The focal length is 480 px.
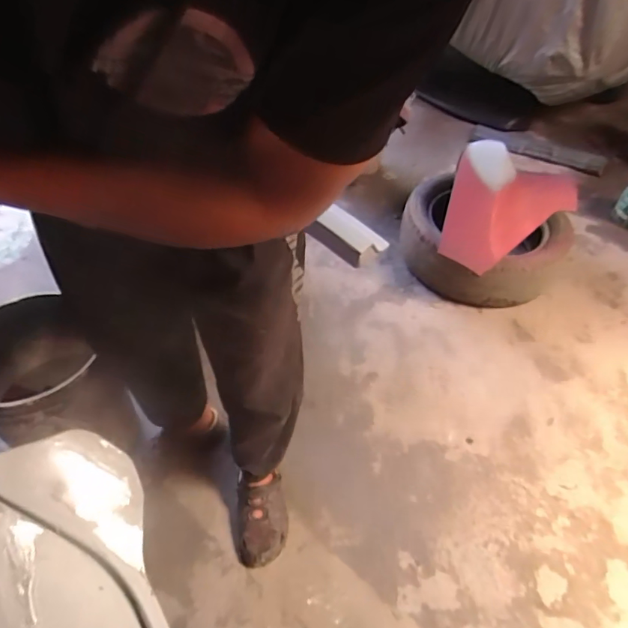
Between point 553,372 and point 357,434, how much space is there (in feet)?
2.061

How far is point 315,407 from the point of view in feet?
4.174

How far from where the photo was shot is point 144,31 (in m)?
0.221

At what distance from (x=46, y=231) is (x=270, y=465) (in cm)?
65.0

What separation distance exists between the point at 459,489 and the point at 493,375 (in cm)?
38.4

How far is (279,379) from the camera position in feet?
2.578

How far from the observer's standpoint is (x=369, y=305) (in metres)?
1.559

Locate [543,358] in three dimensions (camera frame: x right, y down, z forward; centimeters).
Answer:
(69.6, 13.5, 145.2)

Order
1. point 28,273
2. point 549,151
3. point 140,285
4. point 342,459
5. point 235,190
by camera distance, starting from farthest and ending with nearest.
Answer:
1. point 549,151
2. point 28,273
3. point 342,459
4. point 140,285
5. point 235,190

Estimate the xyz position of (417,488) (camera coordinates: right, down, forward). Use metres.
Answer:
(0.248, 0.416, 1.142)

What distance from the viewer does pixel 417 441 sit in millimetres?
1235

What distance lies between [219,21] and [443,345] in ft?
4.329

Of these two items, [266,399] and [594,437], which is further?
[594,437]

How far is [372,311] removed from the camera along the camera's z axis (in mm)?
1547

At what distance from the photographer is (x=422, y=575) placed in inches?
40.09

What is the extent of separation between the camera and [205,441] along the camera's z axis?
47.74 inches

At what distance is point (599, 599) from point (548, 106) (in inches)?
82.94

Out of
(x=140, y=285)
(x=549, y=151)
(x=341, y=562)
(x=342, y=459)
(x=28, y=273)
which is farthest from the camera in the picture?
(x=549, y=151)

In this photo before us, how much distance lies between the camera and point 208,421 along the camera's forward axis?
3.966 ft

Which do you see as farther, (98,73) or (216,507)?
(216,507)

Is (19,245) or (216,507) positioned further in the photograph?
(19,245)

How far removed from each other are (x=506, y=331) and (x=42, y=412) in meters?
1.281

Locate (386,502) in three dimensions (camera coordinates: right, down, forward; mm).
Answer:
(169, 440, 1119)
